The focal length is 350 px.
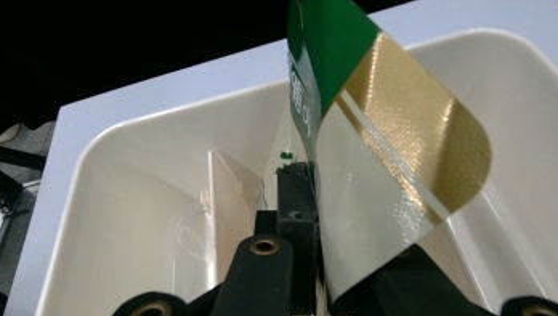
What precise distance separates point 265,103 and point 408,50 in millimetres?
81

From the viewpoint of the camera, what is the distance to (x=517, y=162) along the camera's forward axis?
0.623 ft

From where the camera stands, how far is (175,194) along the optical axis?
0.785ft

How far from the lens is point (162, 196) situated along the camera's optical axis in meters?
0.232

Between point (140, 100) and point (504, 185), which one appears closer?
point (504, 185)

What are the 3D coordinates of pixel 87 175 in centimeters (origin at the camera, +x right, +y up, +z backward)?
(-10.2, -0.9, -18.4)

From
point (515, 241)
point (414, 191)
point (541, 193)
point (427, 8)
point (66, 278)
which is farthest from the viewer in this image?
point (427, 8)

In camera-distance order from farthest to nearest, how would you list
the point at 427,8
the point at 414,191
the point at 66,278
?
the point at 427,8 > the point at 66,278 > the point at 414,191

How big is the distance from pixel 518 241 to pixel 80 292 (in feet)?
0.756

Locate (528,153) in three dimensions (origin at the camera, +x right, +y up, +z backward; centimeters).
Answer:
(12.8, 0.2, -17.9)

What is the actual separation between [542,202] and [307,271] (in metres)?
0.159

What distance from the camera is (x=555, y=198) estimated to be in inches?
6.57

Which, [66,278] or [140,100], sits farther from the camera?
[140,100]

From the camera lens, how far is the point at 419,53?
18.8 cm

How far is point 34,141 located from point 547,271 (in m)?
1.584

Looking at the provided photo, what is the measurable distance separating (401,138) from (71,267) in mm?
159

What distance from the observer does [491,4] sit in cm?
33.4

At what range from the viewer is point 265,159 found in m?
0.227

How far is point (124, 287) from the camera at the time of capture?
0.609 ft

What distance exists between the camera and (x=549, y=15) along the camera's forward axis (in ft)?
1.006

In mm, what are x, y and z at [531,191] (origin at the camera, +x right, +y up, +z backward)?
(133, -18, -183)

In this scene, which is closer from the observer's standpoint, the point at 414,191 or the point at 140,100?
the point at 414,191

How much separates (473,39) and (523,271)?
0.419ft
